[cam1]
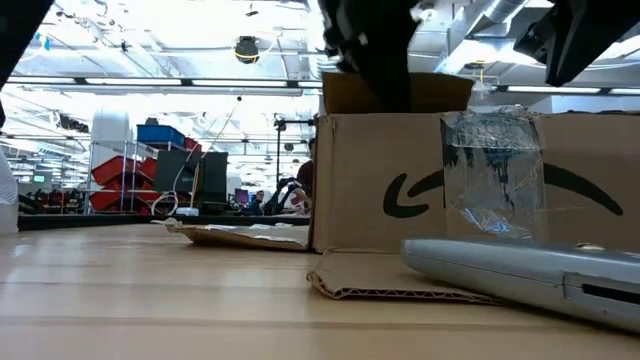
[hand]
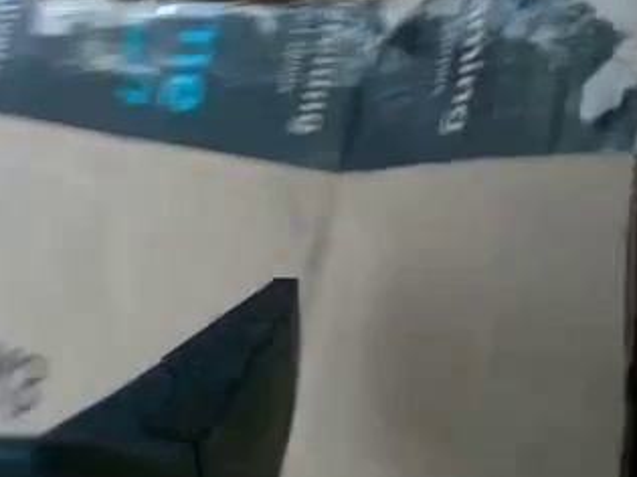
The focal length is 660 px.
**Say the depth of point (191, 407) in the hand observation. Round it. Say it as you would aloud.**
Six centimetres

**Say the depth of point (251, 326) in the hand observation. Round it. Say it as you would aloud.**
Nine centimetres

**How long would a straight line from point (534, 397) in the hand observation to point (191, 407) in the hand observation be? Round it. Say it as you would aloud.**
Five centimetres

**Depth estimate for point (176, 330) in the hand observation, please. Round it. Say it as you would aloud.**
Fourteen centimetres

